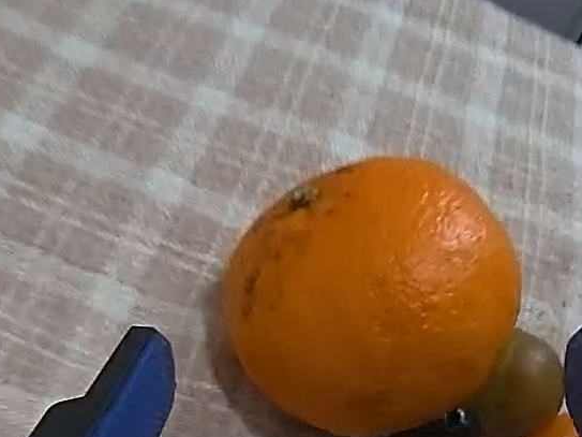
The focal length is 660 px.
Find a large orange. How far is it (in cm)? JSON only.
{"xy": [373, 293], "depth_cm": 12.9}
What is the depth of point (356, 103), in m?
0.236
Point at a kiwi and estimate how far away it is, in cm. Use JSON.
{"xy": [521, 388], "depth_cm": 16.8}
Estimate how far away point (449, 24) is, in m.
0.283
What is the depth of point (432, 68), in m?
0.262
